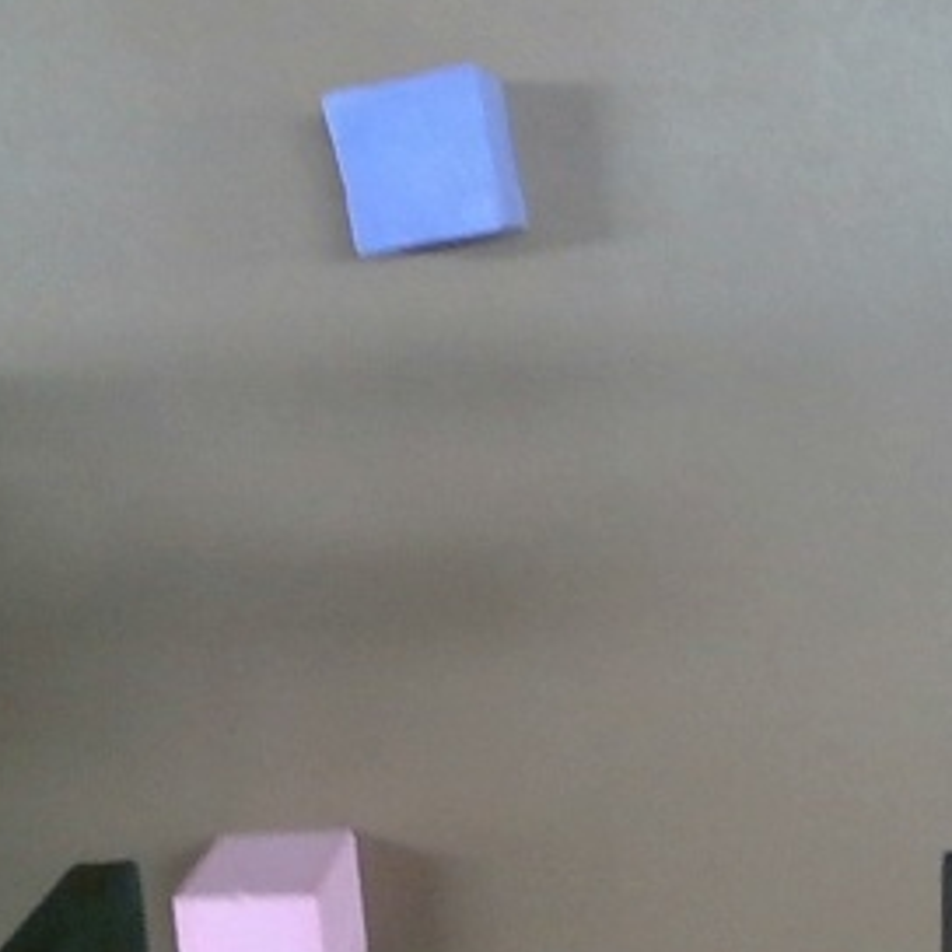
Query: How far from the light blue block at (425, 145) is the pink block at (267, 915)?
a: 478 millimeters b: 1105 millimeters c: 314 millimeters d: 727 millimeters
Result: c
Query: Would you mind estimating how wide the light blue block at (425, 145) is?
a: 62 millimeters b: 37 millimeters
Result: a
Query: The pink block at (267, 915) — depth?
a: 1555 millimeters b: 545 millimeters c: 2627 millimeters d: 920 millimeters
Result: b
